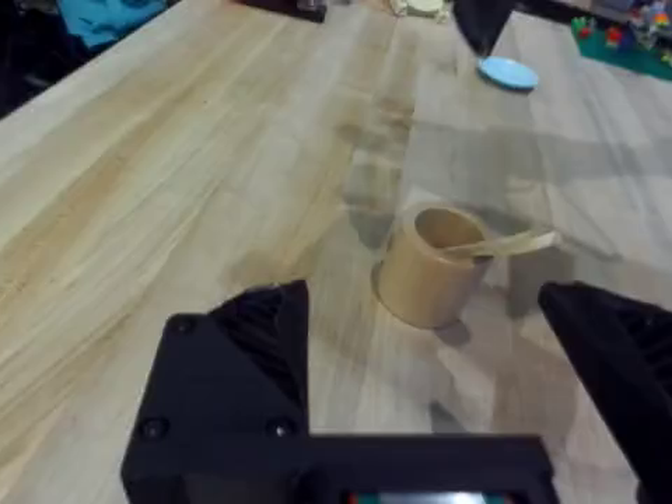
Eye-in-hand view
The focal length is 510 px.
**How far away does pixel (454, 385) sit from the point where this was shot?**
It's about 299 millimeters away.

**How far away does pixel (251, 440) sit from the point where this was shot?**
It's about 99 millimeters away.

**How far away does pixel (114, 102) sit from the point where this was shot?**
It's about 438 millimeters away.

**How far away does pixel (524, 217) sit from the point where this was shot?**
It's about 446 millimeters away.

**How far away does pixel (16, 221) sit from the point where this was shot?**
It's about 313 millimeters away.

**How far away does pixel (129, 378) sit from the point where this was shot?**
It's about 254 millimeters away.

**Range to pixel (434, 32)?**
I'd estimate 755 millimeters.

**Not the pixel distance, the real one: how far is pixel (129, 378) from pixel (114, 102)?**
Looks like 282 millimeters.

